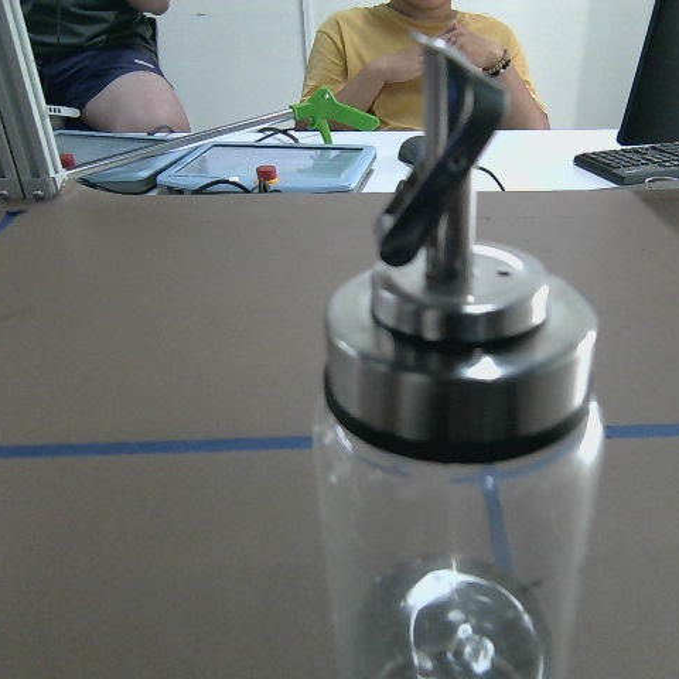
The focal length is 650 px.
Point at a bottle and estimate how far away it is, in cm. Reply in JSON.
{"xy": [459, 427], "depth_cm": 12.4}
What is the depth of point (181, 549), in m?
0.282
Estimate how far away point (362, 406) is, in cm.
13.0
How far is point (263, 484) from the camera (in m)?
0.317
